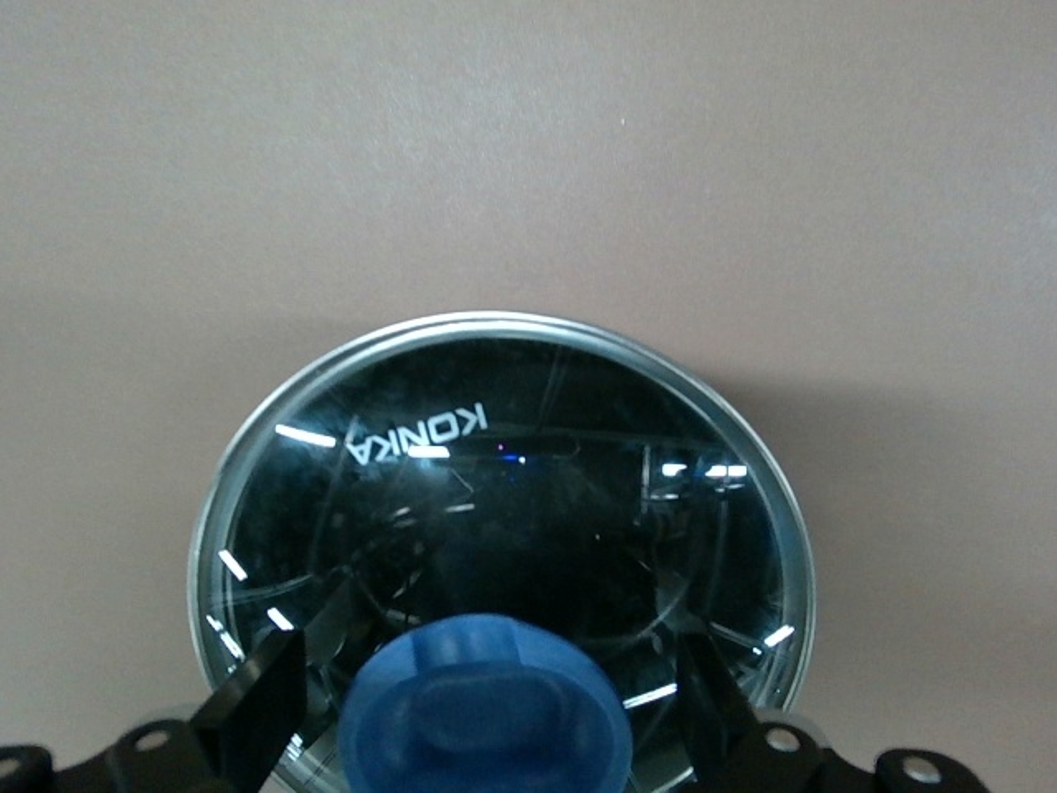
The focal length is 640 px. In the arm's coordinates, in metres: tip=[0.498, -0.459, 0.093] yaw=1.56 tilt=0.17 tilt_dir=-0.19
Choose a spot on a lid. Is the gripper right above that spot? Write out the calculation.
Lid: pixel (504, 546)
Going straight down, the gripper lands at: (493, 645)
Gap right in the image ≈ 0.002 m
Gap up in the image ≈ 0.018 m
Image right, in the arm's axes = (cos(yaw), sin(yaw)) = (cos(1.56), sin(1.56)) = (0.011, 1.000)
Image up, in the arm's axes = (-sin(yaw), cos(yaw)) = (-1.000, 0.011)
Move = gap right * image right + gap up * image up = 0.002 * (0.011, 1.000) + 0.018 * (-1.000, 0.011) = (-0.018, 0.002) m
New position = tip + move = (0.498, -0.459) + (-0.018, 0.002) = (0.480, -0.457) m
Length of the move = sqrt((-0.018)^2 + 0.002^2) = 0.018 m
Lined up (within 0.02 m)? 0.018 < 0.02, so yes
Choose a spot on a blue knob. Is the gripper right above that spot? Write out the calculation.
Blue knob: pixel (486, 707)
Going straight down, the gripper lands at: (493, 645)
Gap right in the image ≈ 0.001 m
Gap up in the image ≈ 0.004 m
Image right, in the arm's axes = (cos(yaw), sin(yaw)) = (cos(1.56), sin(1.56)) = (0.011, 1.000)
Image up, in the arm's axes = (-sin(yaw), cos(yaw)) = (-1.000, 0.011)
Move = gap right * image right + gap up * image up = 0.001 * (0.011, 1.000) + 0.004 * (-1.000, 0.011) = (-0.004, 0.001) m
New position = tip + move = (0.498, -0.459) + (-0.004, 0.001) = (0.494, -0.458) m
Length of the move = sqrt((-0.004)^2 + 0.001^2) = 0.004 m
Lined up (within 0.02 m)? 0.004 < 0.02, so yes
